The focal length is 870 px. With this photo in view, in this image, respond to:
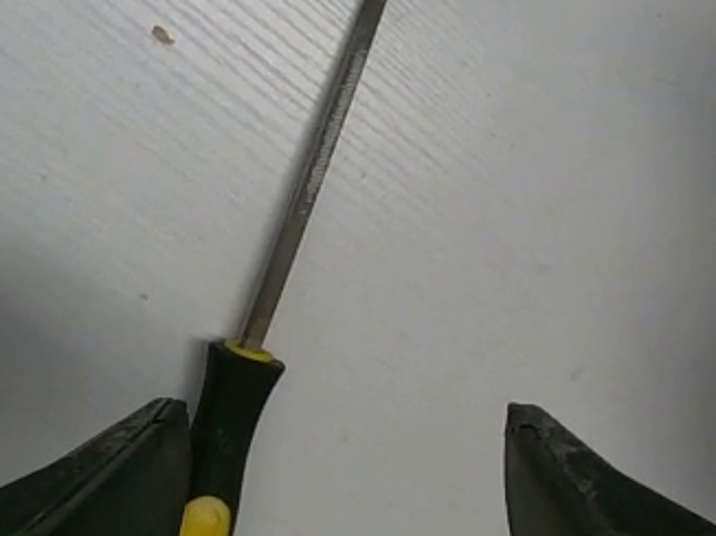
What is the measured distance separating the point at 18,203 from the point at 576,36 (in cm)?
19.4

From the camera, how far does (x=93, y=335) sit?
270 millimetres

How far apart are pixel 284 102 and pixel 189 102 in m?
0.030

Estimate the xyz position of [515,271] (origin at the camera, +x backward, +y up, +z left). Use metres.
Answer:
(-0.319, -0.001, -0.058)

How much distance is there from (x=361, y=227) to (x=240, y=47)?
2.75 inches

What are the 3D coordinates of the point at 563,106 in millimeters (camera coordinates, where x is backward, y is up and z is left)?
(-311, 57, -74)

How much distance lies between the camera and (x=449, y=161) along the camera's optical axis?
0.985ft

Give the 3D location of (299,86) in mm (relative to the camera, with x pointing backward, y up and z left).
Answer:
(-276, 57, 18)

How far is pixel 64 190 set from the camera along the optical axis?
0.258 m

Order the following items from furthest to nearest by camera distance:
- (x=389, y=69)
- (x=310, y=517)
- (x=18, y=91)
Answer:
(x=310, y=517) > (x=389, y=69) > (x=18, y=91)

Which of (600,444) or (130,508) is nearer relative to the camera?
(130,508)

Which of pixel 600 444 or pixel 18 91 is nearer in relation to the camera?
pixel 18 91

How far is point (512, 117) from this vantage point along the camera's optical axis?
30.5 cm

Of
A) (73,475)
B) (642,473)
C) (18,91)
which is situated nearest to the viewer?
(73,475)

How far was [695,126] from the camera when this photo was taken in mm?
334

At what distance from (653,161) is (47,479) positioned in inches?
11.05

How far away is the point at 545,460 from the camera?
11.1 centimetres

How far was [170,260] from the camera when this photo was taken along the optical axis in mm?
273

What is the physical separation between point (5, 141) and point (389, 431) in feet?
0.530

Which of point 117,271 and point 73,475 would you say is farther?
point 117,271

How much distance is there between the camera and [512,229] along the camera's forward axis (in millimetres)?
315

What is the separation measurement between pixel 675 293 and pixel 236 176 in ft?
0.614

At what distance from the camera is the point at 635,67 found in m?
0.319
